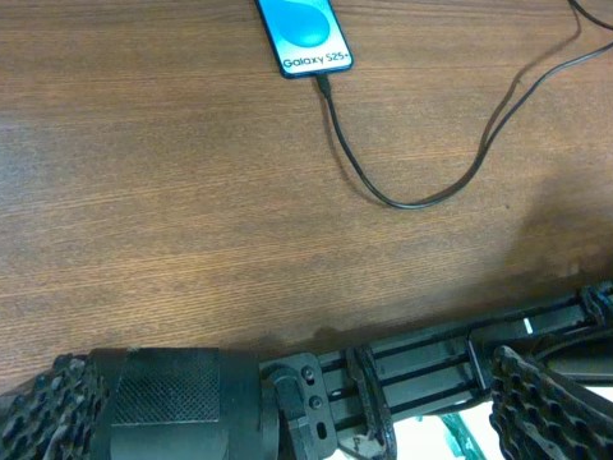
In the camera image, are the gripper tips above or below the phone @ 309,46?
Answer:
Below.
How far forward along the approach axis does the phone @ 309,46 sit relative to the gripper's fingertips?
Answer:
36.9 centimeters.
